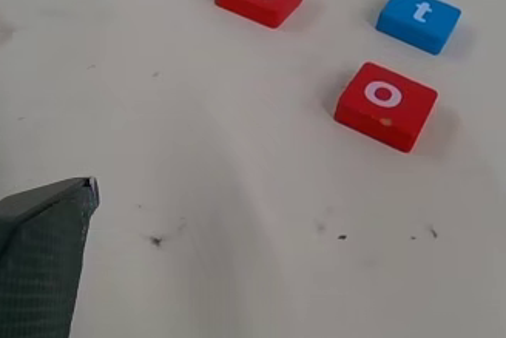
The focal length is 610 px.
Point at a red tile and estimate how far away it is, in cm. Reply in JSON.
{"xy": [387, 107], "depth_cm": 22.5}
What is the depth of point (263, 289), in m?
0.178
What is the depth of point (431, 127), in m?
0.234
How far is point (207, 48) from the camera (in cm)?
24.8
